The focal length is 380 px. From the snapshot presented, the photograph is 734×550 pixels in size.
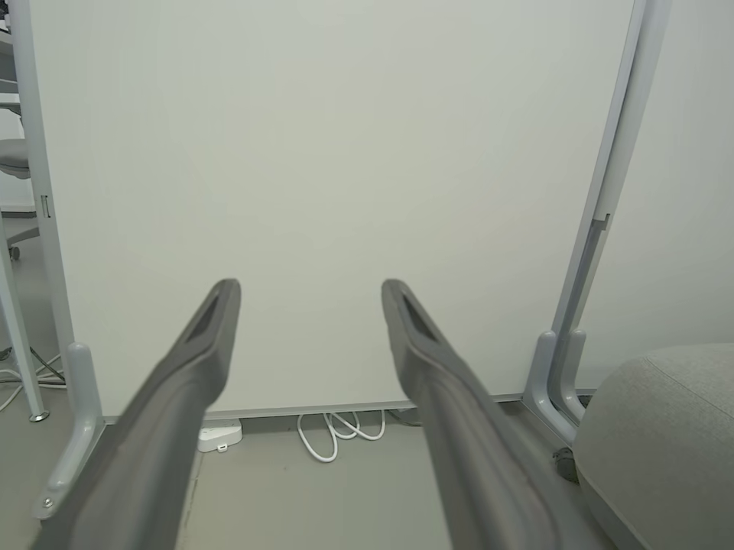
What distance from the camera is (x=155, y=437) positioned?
0.197ft

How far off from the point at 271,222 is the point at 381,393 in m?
0.435

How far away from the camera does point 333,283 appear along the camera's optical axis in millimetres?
695

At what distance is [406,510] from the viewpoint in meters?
0.678

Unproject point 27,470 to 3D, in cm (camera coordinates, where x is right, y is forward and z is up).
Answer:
(-63.6, 62.1, -37.2)

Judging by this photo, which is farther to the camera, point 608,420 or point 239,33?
point 608,420

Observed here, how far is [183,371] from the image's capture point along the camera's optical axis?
0.072m

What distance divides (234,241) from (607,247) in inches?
29.46

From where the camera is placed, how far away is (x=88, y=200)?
53.9cm

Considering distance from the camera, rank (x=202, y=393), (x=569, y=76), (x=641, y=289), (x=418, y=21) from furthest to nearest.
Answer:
(x=641, y=289), (x=569, y=76), (x=418, y=21), (x=202, y=393)

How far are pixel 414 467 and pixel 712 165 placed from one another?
865 mm

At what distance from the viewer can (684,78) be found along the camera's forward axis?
727 mm

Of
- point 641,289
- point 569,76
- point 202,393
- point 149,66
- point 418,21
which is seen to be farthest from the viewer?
point 641,289

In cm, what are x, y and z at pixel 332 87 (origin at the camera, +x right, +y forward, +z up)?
(-5.4, 57.9, 29.7)

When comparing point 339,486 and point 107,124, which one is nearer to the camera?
point 107,124

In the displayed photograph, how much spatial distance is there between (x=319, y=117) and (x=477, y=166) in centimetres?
29.4

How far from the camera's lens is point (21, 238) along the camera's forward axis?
1750 millimetres

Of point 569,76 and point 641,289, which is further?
point 641,289

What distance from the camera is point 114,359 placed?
640 mm

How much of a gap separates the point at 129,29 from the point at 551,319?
937mm

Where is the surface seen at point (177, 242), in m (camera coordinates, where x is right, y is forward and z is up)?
(-0.319, 0.598, 0.055)

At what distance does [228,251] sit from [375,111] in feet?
1.120

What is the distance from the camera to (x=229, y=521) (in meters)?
0.606
